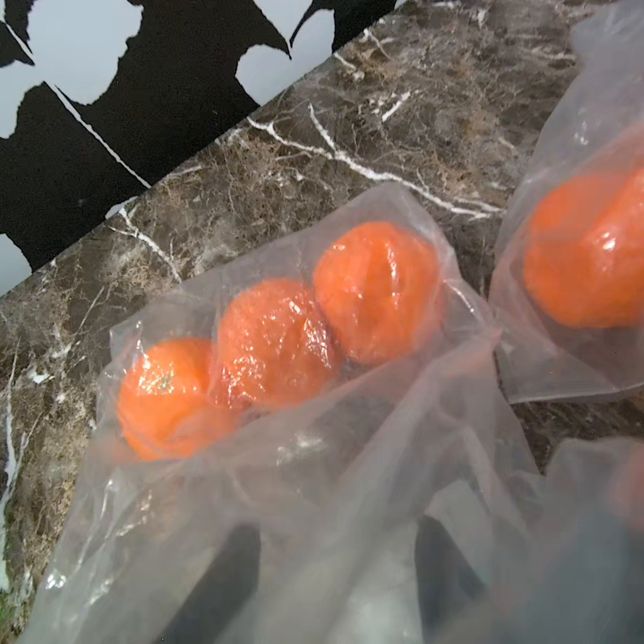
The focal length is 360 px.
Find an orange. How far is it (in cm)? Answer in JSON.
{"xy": [378, 271], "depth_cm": 17.1}
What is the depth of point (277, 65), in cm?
43.2
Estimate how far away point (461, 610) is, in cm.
6.4
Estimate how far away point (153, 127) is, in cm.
40.2
